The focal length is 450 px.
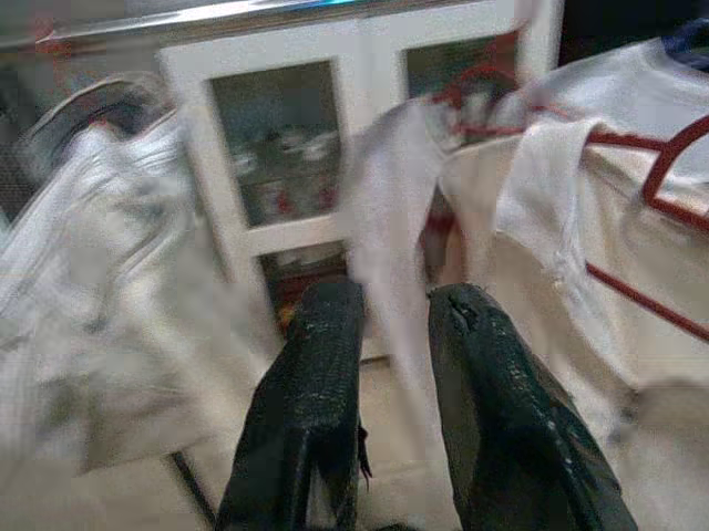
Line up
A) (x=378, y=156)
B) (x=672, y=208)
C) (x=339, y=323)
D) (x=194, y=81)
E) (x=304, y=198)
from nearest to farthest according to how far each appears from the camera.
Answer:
(x=339, y=323)
(x=672, y=208)
(x=378, y=156)
(x=194, y=81)
(x=304, y=198)

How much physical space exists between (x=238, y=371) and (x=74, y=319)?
0.152 meters

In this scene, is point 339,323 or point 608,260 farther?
point 608,260

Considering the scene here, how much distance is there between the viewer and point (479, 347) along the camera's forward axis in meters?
0.071

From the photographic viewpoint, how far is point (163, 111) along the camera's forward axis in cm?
41.4

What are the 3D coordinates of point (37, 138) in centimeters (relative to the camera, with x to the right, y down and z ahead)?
(-27.4, -10.8, 37.9)

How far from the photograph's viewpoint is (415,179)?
1.542 feet

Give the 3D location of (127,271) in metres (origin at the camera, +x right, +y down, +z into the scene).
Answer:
(-0.155, 0.005, 0.300)

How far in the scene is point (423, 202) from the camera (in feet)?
1.565

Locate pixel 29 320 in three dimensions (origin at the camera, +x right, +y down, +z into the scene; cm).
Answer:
(-24.9, 4.2, 33.7)

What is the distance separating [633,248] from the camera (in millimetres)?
250

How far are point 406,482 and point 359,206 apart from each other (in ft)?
2.231

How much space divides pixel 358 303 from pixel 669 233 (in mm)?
222

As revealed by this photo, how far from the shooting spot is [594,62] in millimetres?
434

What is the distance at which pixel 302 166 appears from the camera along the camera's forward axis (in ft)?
3.180

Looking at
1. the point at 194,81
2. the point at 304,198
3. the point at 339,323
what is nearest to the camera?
the point at 339,323

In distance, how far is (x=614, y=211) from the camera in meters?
0.252

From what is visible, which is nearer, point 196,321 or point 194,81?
point 196,321

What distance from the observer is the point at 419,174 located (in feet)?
1.524

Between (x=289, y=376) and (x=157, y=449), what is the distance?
1.450 ft

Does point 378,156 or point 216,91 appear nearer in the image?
point 378,156

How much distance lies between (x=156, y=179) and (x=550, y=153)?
29.9 cm

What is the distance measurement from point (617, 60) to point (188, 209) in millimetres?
434
